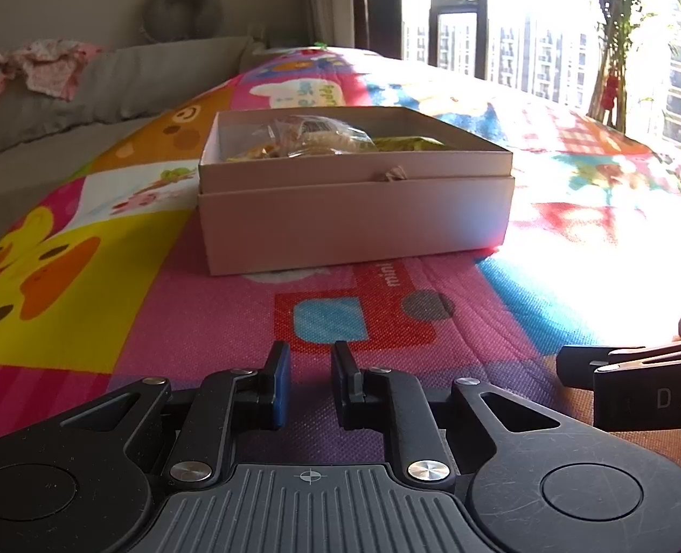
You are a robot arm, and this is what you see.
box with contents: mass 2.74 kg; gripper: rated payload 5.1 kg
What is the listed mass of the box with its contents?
2.74 kg
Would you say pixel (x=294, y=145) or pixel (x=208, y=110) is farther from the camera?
Pixel (x=208, y=110)
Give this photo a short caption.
Gripper facing an open box on a cartoon mat
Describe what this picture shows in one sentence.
A black gripper points toward an open pale pink box holding plastic-wrapped items, which sits on a colourful cartoon-print surface near a bright window.
